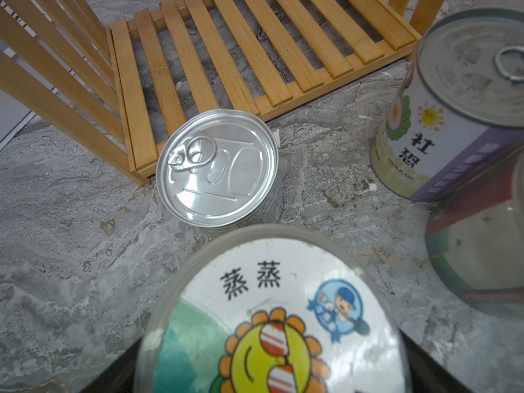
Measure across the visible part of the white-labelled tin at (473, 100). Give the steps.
Physical size ≈ 7.3 cm
Opposite edges: (428, 30), (506, 152)
Size in the image = √((506 - 428)² + (152 - 30)²) = 145 px
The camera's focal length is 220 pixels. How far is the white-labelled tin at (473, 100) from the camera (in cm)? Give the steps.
Depth = focal length × physical size / size in the image = 220 × 7.3 / 145 = 11.1 cm
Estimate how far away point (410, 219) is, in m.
0.166
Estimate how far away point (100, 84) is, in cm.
19.6
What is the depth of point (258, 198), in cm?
12.4
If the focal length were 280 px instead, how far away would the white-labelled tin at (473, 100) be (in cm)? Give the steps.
Depth = focal length × physical size / size in the image = 280 × 7.3 / 145 = 14.1 cm
